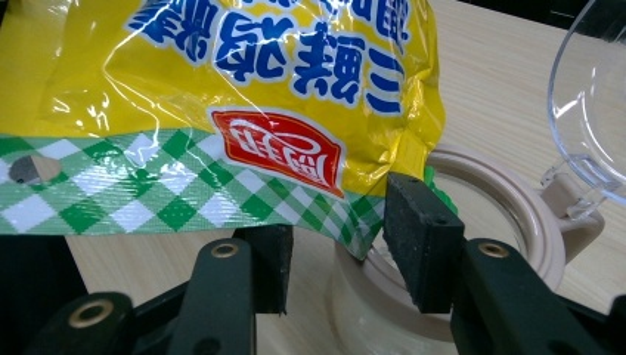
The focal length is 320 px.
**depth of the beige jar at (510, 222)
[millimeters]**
~123 mm.

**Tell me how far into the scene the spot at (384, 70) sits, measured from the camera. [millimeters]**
~87 mm.

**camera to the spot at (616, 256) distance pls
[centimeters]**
~20.5 cm.

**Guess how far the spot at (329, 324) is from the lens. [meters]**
~0.182 m.

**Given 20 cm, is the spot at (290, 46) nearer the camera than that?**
Yes.

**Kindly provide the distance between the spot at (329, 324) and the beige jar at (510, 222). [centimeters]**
~11.1 cm.

